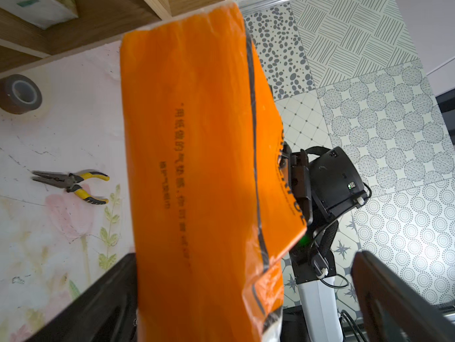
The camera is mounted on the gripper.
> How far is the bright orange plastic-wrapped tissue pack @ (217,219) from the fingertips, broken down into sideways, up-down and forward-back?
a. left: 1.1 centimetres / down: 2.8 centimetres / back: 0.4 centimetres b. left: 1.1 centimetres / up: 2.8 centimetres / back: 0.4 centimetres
b. left: 1.1 centimetres / up: 2.8 centimetres / back: 0.4 centimetres
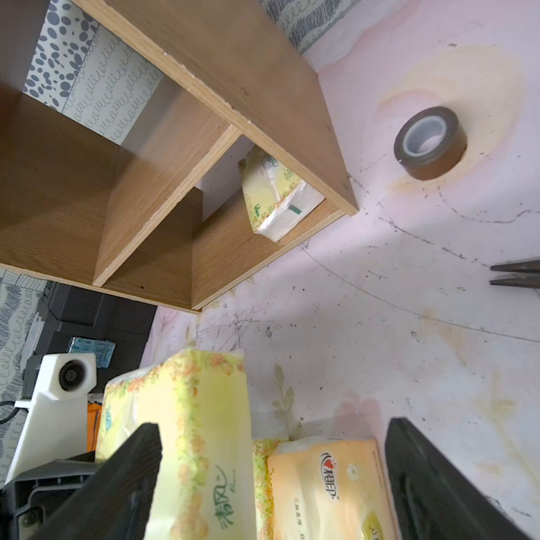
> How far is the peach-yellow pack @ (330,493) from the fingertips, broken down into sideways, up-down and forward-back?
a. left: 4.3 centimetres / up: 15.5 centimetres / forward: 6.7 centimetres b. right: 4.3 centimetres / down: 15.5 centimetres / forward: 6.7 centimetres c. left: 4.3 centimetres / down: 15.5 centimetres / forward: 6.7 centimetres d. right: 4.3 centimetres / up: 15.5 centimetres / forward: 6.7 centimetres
b. right: 4.3 centimetres / down: 15.5 centimetres / forward: 6.7 centimetres
